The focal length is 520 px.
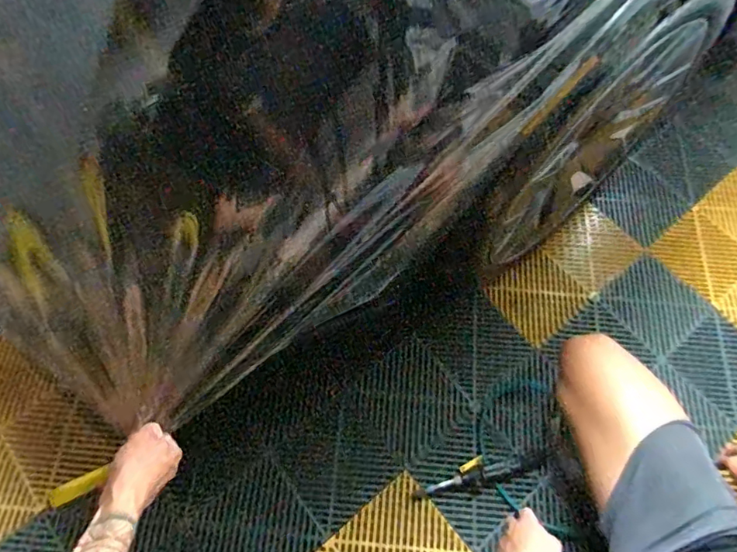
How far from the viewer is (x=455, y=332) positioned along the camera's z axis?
1.169 m

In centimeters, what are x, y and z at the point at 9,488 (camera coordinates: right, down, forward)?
(-71.9, 42.7, 103.3)

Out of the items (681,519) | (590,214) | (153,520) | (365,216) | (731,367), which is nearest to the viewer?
(365,216)

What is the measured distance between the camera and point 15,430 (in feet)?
3.533

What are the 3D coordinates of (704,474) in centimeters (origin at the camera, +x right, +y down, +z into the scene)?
(48.0, 28.4, 73.8)

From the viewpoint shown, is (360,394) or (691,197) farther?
(691,197)

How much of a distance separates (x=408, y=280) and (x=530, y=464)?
17.98 inches

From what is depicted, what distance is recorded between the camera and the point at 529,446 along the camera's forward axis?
3.466 feet

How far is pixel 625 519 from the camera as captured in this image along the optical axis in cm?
75.6

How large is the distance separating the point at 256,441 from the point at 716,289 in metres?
1.125

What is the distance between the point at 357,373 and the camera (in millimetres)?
1122

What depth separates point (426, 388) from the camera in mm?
1125

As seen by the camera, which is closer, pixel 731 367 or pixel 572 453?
pixel 572 453

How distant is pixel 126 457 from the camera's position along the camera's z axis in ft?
1.694

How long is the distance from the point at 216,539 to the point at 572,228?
1074 mm

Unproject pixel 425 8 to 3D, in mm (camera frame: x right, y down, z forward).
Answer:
(45, -213, 409)

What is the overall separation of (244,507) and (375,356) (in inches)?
15.76

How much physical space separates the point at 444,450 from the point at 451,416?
74 millimetres

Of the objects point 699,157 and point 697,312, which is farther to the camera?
point 699,157

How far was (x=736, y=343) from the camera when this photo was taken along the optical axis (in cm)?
118.2

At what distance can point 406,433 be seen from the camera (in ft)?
3.550

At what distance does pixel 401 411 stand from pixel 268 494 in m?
0.316

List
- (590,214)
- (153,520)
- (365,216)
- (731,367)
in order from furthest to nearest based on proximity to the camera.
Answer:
1. (590,214)
2. (731,367)
3. (153,520)
4. (365,216)
